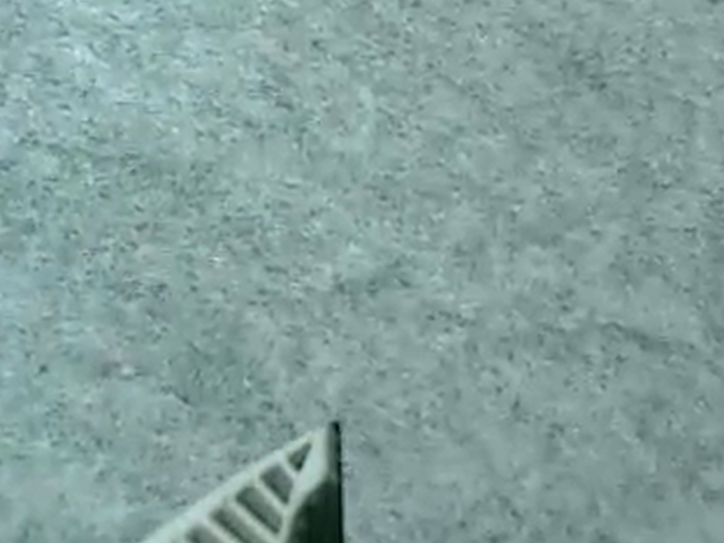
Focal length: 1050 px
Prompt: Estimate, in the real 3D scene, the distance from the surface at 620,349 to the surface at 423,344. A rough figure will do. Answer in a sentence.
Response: From the surface at 620,349 to the surface at 423,344 it is 4 cm.

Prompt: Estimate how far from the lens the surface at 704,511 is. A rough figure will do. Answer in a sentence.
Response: The surface at 704,511 is at a depth of 20 cm.

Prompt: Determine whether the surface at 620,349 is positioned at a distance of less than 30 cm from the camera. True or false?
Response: True.

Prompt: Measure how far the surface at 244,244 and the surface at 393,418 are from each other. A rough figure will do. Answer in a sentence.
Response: The vector from the surface at 244,244 to the surface at 393,418 has a length of 4 cm.

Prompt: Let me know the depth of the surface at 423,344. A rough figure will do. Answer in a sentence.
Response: By my estimate, the surface at 423,344 is 20 cm from the camera.

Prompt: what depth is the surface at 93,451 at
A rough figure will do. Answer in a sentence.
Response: The distance from the camera to the surface at 93,451 comes out to 18 cm.

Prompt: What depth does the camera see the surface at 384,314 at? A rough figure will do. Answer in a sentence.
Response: The estimated depth of the surface at 384,314 from the camera is 20 cm.

